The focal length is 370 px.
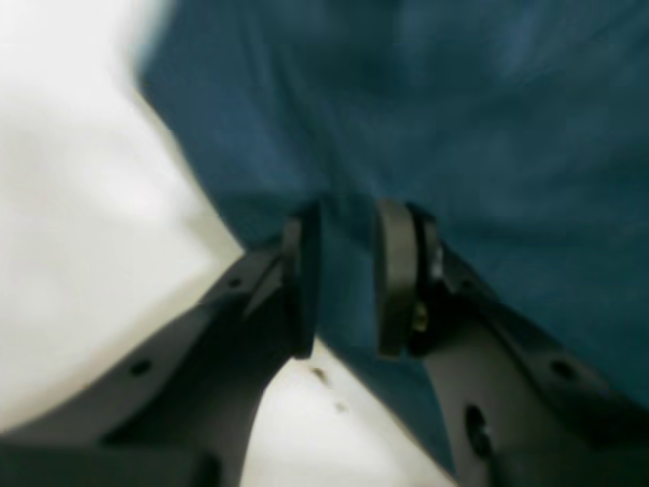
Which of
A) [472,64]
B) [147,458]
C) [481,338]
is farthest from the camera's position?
[472,64]

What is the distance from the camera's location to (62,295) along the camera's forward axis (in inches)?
6.87

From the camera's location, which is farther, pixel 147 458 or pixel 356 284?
pixel 356 284

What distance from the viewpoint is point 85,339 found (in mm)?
174

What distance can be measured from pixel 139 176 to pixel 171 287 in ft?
0.163

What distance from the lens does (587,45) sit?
0.442 ft

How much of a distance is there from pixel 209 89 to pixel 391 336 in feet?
0.391

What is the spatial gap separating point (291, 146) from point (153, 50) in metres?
0.075

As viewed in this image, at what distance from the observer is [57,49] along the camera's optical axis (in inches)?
6.50

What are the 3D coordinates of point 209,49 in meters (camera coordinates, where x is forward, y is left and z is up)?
(0.151, 0.045, 0.077)

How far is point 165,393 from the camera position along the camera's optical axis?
5.7cm

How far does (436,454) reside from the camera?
0.147 meters

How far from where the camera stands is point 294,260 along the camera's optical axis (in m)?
0.088

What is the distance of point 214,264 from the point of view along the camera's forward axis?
0.526 ft

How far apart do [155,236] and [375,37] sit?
122 mm

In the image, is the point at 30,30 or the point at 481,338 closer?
the point at 481,338

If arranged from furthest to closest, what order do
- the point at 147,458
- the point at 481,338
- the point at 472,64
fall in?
1. the point at 472,64
2. the point at 481,338
3. the point at 147,458

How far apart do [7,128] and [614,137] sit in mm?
250

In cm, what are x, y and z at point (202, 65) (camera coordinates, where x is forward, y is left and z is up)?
(15.1, 4.8, 7.1)

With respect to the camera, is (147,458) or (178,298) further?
(178,298)

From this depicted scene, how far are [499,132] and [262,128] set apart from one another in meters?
0.089

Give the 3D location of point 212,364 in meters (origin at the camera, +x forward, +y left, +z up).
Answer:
(0.067, 0.020, -0.021)

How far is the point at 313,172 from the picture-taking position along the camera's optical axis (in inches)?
5.55
